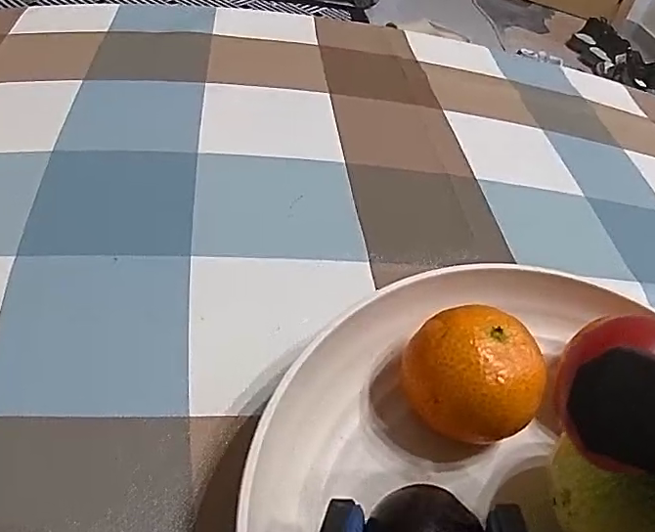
What is the direct line distance between the cream plate at (284, 475) and the checked table at (69, 260) (meters)? No need to be exact.
Measured in 3D, the distance from the cream plate at (284, 475) to the checked table at (69, 260) is 0.11 metres.
From where the camera stands, is the cream plate at (284, 475) or the point at (644, 137) closer?
Between the point at (644, 137) and the cream plate at (284, 475), the nearer to the camera turns out to be the cream plate at (284, 475).
how far is the point at (90, 152) from the point at (332, 480) in real life
Answer in meters. No need to be exact.
The distance from the point at (332, 480) to the point at (90, 152) is 0.17 metres.
Depth reading at the checked table at (69, 260) (meters)? No need to be exact.
From the viewpoint of this photo, the checked table at (69, 260) is 0.19 metres away.
The point at (34, 123) or the yellow-green fruit at (622, 519), which one's closer?
Of the yellow-green fruit at (622, 519) and the point at (34, 123), the lower depth value goes to the yellow-green fruit at (622, 519).
